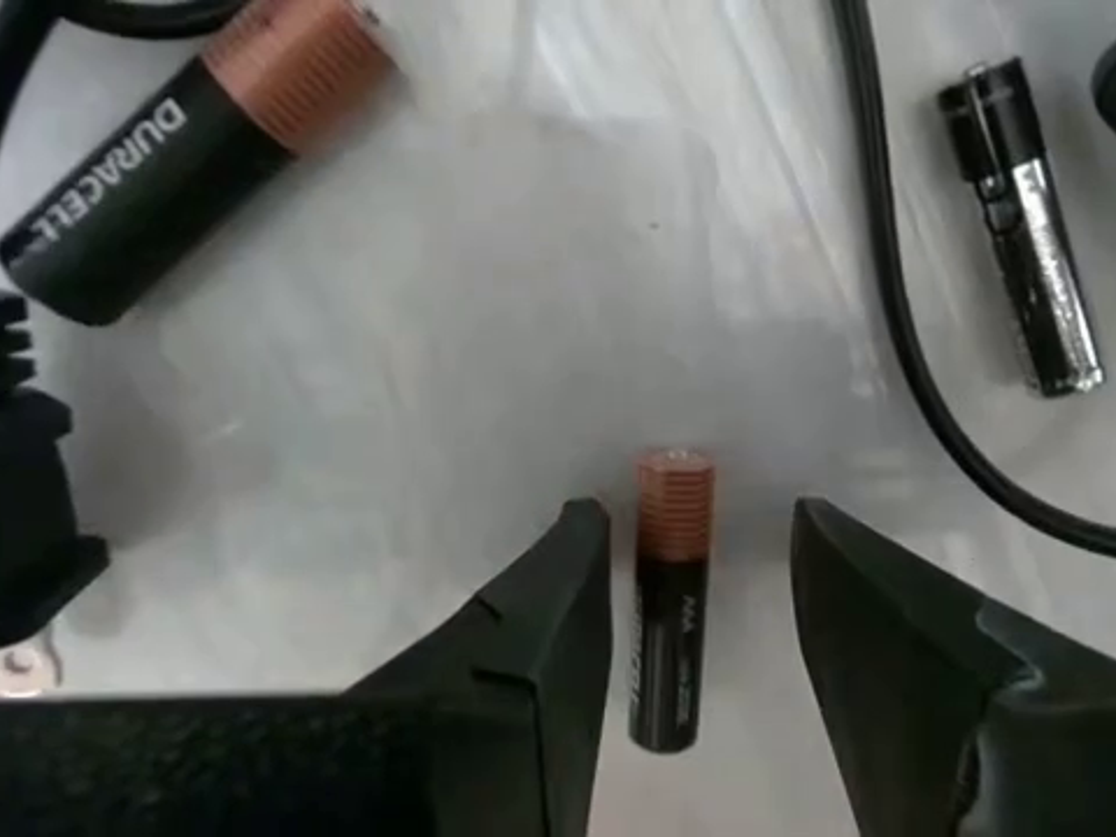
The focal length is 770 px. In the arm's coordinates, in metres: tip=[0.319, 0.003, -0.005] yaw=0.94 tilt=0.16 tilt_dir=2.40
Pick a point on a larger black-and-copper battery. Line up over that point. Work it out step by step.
Larger black-and-copper battery: pixel (180, 149)
Where the gripper would land: (715, 547)
Gap right in the image ≈ -0.065 m
Gap up in the image ≈ 0.052 m
Image right, in the arm's axes = (cos(yaw), sin(yaw)) = (cos(0.94), sin(0.94)) = (0.590, 0.808)
Image up, in the arm's axes = (-sin(yaw), cos(yaw)) = (-0.808, 0.590)
Move = gap right * image right + gap up * image up = -0.065 * (0.590, 0.808) + 0.052 * (-0.808, 0.590) = (-0.080, -0.022) m
New position = tip + move = (0.319, 0.003) + (-0.080, -0.022) = (0.239, -0.019) m
Distance to move = sqrt((-0.080)^2 + (-0.022)^2) = 0.083 m
Already lined up (within 0.02 m)? 0.083 >= 0.02, so no
